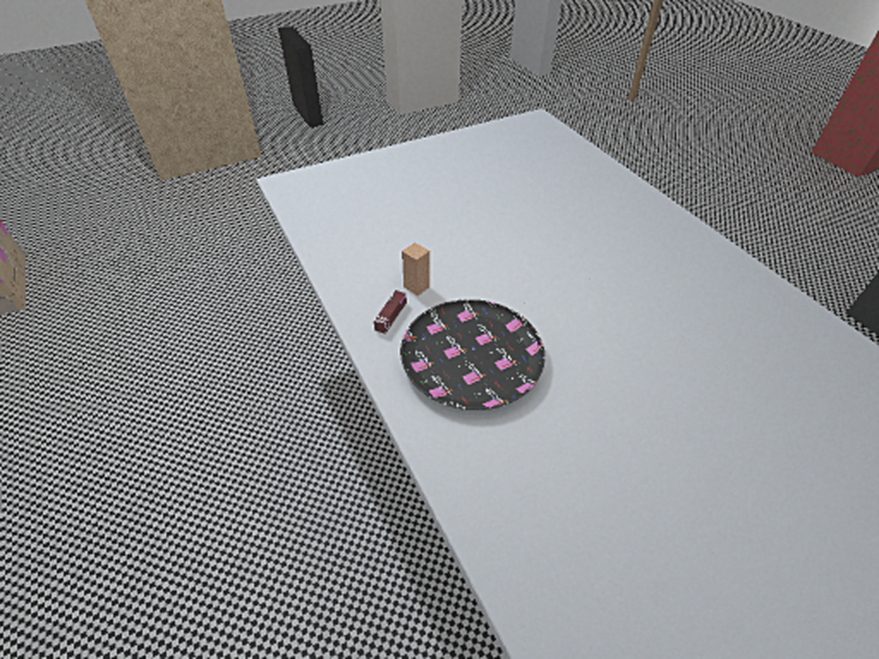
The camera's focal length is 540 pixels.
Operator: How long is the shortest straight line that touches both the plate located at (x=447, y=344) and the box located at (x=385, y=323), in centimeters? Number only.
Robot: 4.3
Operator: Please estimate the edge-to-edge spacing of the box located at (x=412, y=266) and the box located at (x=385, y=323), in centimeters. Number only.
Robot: 3.0
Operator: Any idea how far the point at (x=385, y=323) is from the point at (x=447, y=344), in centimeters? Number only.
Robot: 12.8
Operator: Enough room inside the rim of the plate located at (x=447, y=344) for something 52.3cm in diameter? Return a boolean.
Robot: false
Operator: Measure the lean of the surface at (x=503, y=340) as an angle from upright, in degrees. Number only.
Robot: 90
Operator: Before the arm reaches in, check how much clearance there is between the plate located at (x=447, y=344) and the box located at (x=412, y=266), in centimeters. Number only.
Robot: 6.4
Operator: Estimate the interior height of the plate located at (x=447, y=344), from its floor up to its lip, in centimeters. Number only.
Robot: 1.8
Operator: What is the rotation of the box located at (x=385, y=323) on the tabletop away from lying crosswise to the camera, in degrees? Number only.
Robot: 67
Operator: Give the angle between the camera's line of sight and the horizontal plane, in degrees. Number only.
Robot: 47
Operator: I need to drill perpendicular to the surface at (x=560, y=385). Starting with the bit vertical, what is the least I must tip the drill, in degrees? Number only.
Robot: 0
